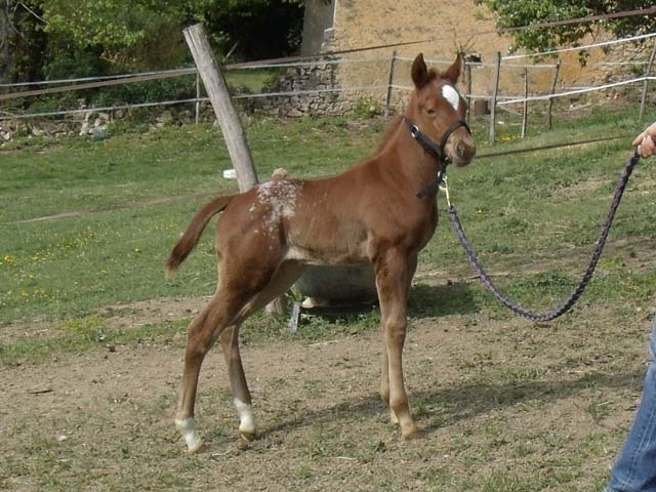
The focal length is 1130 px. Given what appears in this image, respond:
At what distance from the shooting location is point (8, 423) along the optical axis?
22.9 feet

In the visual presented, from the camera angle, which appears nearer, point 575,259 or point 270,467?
point 270,467

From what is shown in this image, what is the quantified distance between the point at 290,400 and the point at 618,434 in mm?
2105

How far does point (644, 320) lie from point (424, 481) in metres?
3.21

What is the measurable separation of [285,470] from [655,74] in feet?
71.0

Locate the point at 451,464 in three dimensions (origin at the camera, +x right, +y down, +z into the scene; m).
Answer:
(0.62, 1.10, 5.67)

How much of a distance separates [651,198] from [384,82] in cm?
1711

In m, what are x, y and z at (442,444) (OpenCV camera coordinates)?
(0.61, 1.06, 6.00)

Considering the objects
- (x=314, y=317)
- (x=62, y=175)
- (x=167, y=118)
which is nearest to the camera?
(x=314, y=317)

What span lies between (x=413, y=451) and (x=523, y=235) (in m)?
5.99

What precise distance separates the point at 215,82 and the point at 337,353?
7.80ft

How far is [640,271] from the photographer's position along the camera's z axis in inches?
373

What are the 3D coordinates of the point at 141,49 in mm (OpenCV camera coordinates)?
(-5188, -5474, 31406)

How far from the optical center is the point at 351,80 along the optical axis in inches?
1155

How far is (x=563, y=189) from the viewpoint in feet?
45.3

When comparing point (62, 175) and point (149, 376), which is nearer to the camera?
point (149, 376)

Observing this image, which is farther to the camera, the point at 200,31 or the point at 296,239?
the point at 200,31

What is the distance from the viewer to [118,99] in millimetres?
26734

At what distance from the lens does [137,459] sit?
620 cm

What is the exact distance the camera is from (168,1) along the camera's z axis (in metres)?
31.8

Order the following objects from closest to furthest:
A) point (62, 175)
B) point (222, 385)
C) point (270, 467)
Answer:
1. point (270, 467)
2. point (222, 385)
3. point (62, 175)

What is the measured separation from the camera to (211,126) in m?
25.9

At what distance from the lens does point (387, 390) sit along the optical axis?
6539mm
